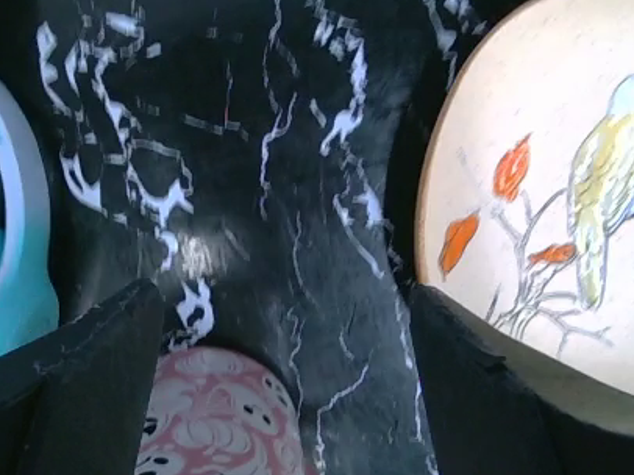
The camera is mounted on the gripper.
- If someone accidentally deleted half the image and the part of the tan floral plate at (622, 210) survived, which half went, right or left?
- Left.
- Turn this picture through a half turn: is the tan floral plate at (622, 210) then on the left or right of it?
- Left.
